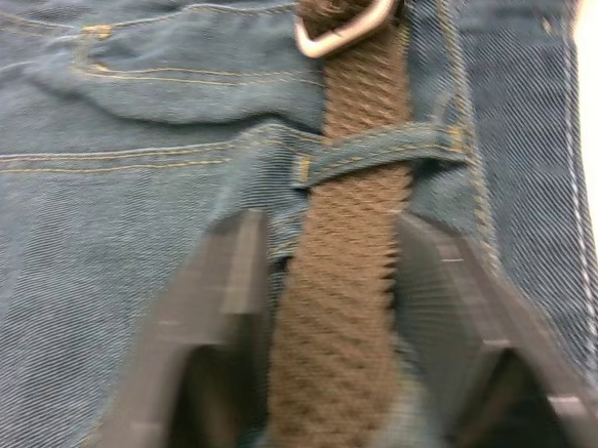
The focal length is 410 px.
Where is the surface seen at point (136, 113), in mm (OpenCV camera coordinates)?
(-60, -41, 147)

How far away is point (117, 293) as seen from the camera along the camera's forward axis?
0.120 meters

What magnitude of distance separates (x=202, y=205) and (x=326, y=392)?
7.1cm

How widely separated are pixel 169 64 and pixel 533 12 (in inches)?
5.03

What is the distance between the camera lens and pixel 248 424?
6.5 centimetres

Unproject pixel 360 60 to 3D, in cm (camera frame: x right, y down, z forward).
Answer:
(1.9, -5.0, 12.2)

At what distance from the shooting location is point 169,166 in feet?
0.446

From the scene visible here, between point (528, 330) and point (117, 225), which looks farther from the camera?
point (117, 225)

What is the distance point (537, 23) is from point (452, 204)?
0.070 m

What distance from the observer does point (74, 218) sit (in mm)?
139

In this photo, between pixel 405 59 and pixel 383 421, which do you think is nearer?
pixel 383 421

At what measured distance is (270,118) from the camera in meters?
0.133

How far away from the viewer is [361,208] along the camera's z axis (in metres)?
0.102

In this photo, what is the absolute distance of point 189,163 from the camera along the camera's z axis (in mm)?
135

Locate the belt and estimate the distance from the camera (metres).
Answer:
(336,362), 0.080 metres

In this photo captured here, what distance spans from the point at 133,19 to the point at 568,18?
0.171 m

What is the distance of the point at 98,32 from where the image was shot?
0.183 meters

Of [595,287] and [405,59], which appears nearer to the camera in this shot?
[595,287]
